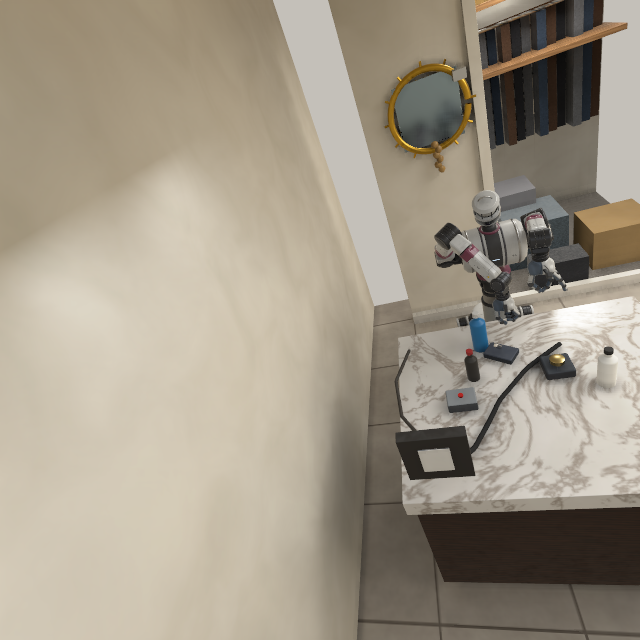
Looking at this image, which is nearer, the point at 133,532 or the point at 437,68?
the point at 133,532

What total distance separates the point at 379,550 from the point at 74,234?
7.139 feet

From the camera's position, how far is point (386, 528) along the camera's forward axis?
7.451ft

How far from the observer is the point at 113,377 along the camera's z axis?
868 millimetres

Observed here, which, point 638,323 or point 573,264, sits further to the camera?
point 573,264

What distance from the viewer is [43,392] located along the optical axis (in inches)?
28.26

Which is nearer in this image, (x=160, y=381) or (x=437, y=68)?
(x=160, y=381)

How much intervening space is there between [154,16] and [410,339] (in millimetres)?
1733

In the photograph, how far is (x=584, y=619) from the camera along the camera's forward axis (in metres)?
1.68

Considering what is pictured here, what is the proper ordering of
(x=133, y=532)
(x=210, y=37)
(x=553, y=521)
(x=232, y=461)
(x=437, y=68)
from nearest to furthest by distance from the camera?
(x=133, y=532) < (x=232, y=461) < (x=553, y=521) < (x=210, y=37) < (x=437, y=68)

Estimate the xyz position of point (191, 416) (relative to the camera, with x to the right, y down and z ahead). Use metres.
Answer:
(-0.357, 0.268, 1.086)

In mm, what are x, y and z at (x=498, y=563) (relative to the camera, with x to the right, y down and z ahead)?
(778, 1062, 1704)

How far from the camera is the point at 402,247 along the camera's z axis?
3265 mm

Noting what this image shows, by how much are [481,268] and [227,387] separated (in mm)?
1225

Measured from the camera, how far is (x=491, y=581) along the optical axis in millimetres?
1820

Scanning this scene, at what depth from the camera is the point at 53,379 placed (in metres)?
0.74

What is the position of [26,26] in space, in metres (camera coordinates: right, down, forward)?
(-0.625, -0.625, 0.832)

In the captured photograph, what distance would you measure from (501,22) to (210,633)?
14.250ft

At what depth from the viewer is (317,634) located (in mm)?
1533

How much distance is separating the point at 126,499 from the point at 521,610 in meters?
1.88

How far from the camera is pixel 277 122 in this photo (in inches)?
89.84

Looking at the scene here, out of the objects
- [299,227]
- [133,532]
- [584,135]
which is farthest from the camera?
[584,135]

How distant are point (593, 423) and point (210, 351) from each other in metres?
1.38
